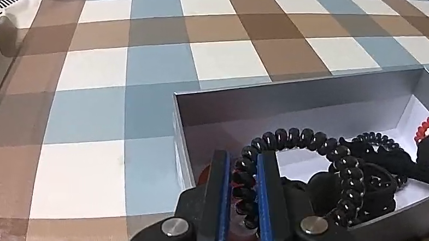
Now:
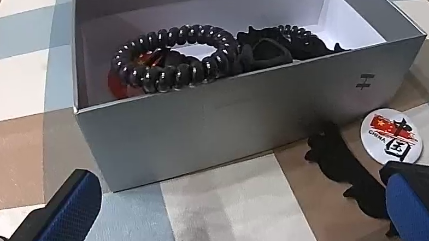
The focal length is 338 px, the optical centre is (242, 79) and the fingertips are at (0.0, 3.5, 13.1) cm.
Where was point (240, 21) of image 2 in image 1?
[328, 128]
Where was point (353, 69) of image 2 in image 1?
out of view
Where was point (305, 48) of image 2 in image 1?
[391, 159]
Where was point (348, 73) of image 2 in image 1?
out of view
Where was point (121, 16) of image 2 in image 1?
[218, 123]
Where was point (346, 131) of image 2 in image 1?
out of view
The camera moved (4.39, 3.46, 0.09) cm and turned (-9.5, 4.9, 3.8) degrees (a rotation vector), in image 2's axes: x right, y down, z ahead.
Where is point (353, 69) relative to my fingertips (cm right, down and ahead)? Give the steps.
Same point in image 1: out of view, so can't triangulate
Estimated depth ≈ 16.1 cm
Right of the camera ≈ 5.5 cm
Down from the camera ≈ -0.5 cm
From the fingertips = (right, down, depth) − fingertips = (5.5, -0.5, 16.1) − (0.0, 3.5, 13.1) = (5.5, -4.0, 3.0) cm
Is that point where the fingertips would close? no
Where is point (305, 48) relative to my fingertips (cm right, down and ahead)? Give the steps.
Same point in image 1: (391, 159)
Lens distortion: too large to triangulate
Estimated depth ≈ 21.7 cm
Right of the camera = (x − centre x) × depth / focal length = (305 − 242) × 21.7 / 338 = 4.0 cm
Down from the camera = (y − centre y) × depth / focal length = (48 − 79) × 21.7 / 338 = -2.0 cm
From the fingertips = (right, down, depth) − fingertips = (4.0, -2.0, 21.7) − (0.0, 3.5, 13.1) = (4.0, -5.5, 8.6) cm
Is that point where the fingertips would close? no
